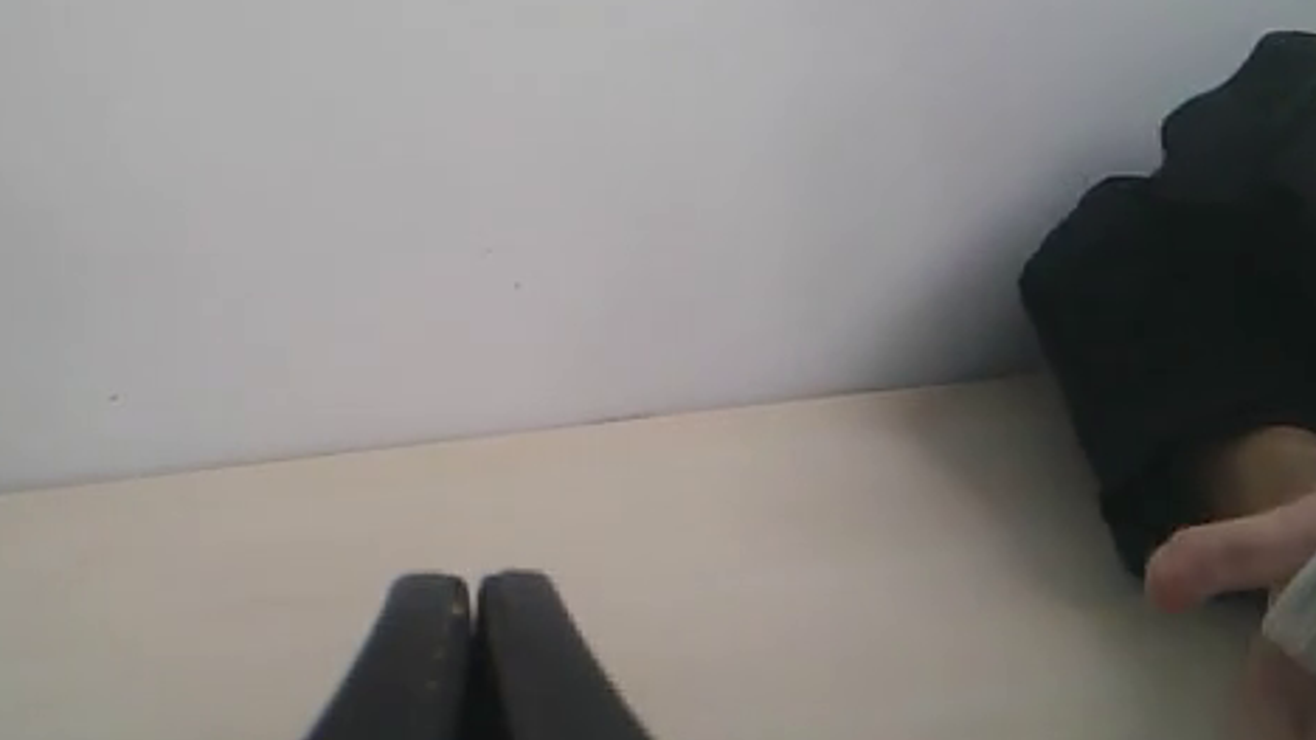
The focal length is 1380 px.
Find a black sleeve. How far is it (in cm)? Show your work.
Pixel: (1148, 294)
Edges: (1065, 397), (1286, 313)
Apparent span = √((1286 - 1065)² + (397 - 313)²) = 236 px
True span ≈ 9.7 cm
Depth = focal length · true span / apparent span = 1380 · 9.7 / 236 = 56.7 cm
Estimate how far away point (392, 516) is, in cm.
64.5
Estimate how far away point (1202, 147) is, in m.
0.606
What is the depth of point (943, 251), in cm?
71.8
